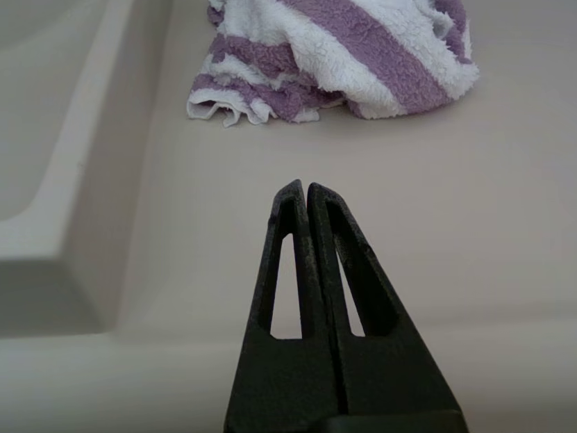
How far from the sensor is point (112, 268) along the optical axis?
7.89 inches

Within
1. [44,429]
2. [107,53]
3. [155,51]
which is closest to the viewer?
[44,429]

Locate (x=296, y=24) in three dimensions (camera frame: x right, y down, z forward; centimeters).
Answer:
(0.4, -10.3, 24.0)

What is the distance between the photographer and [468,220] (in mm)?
239

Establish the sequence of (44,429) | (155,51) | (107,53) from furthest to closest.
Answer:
(155,51) > (107,53) > (44,429)

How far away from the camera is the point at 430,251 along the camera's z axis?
0.227m

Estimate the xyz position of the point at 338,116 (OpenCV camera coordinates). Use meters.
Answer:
(0.032, -0.065, 0.290)

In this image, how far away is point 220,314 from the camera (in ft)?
0.662

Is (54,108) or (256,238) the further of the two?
(54,108)

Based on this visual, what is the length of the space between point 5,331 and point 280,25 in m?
0.199

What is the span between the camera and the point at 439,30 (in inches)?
10.74

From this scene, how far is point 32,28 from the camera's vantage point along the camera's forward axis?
0.358m

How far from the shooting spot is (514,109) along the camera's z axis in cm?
29.8

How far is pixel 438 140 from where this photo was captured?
10.98 inches

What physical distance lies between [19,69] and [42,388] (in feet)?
0.989

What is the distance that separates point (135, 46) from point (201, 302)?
6.29 inches

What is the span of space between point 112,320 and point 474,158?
21.8 centimetres

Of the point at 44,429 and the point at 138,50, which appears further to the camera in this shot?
the point at 138,50

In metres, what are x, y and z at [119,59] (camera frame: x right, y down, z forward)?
(-0.089, -0.083, 0.233)

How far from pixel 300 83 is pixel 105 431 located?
206 mm

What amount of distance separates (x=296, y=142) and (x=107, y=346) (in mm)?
156

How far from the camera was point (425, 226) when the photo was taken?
0.777ft

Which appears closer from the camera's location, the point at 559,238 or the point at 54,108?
the point at 559,238
